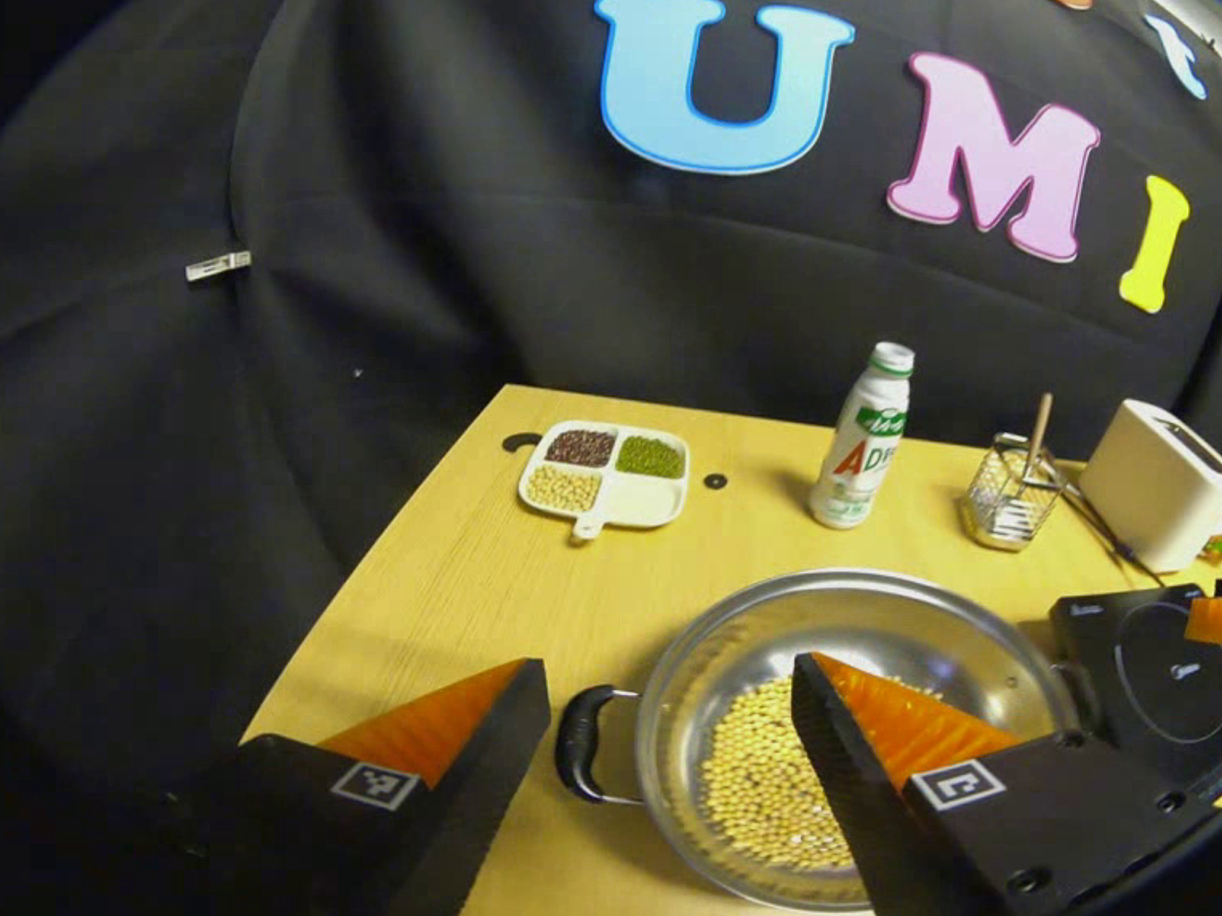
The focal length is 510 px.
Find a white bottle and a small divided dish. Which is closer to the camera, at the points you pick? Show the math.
White bottle: at (873, 410), depth ≈ 42.0 cm
Small divided dish: at (596, 479), depth ≈ 48.0 cm
Compare the depths: 42.0 < 48.0
Closer to the camera: white bottle
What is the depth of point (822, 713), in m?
0.109
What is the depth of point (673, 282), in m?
0.635
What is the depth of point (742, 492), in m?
0.523
